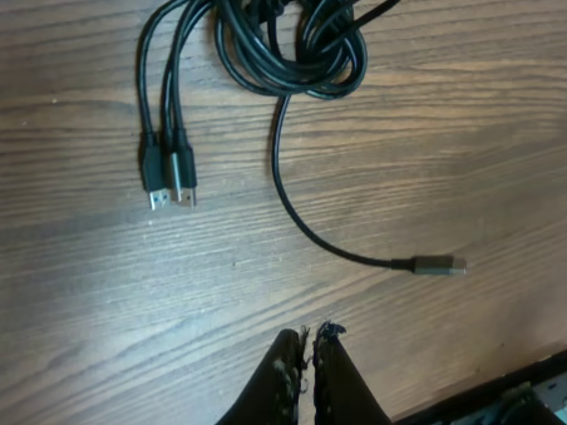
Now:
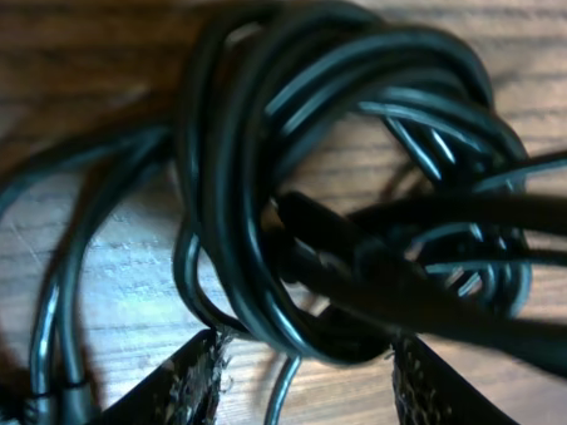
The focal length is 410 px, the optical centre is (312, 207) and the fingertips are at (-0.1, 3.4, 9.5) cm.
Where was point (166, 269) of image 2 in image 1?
[210, 71]
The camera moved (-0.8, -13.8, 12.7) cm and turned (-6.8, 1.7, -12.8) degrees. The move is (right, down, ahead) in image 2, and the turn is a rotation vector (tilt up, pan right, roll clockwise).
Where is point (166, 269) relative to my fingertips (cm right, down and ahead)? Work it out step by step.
In image 1: (210, 71)
Lens distortion: small
Corrected for the turn = (210, 71) rotated by (6.8, -1.7, 12.8) degrees = (232, -9)
Disparity in y = -9 - 269 = -278 px
Pixels from centre = -9 - 207 = -216 px
Depth = (focal length × move down - pixels from centre × move ahead) / disparity = (410 × (-13.8) - (-216) × 12.7) / (-278) = (-5658 - (-2743.2)) / (-278) = -2914.8 / (-278) = 10.5 cm
Right of the camera = (x - centre x) × depth / focal length = (166 - 312) × 10.5 / 410 = -3.7 cm
Down from the camera = (y - centre y) × depth / focal length = (269 - 207) × 10.5 / 410 = 1.6 cm
From the fingertips = (right, down, depth) - fingertips = (-3.7, 1.6, 10.5) - (-0.1, 3.4, 9.5) = (-3.6, -1.8, 1.0) cm
Between the fingers? no
